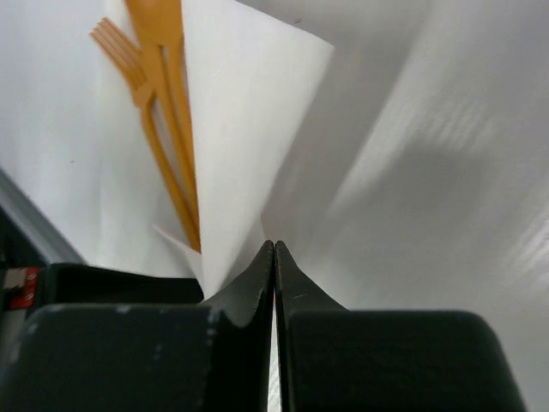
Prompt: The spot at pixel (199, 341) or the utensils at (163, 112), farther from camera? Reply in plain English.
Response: That's the utensils at (163, 112).

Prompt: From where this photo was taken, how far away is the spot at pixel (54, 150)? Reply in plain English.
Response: It's about 27.6 centimeters away.

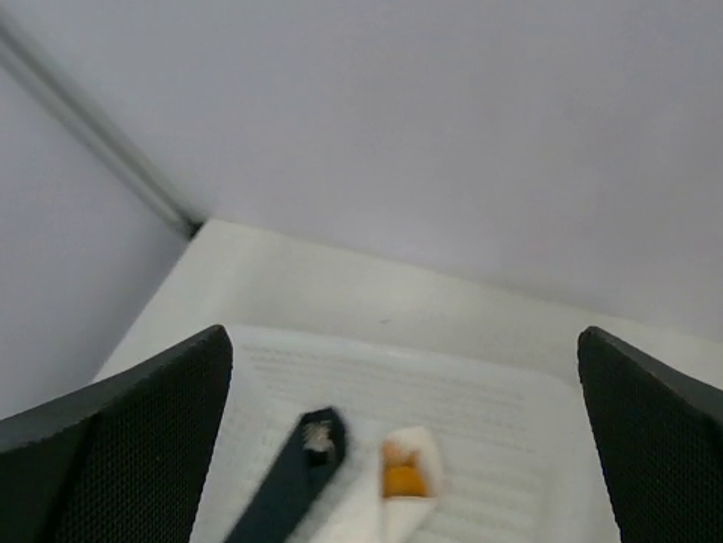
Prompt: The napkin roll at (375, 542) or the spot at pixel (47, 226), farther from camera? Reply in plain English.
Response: That's the spot at pixel (47, 226).

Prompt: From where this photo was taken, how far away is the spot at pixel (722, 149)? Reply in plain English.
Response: It's about 30.7 centimeters away.

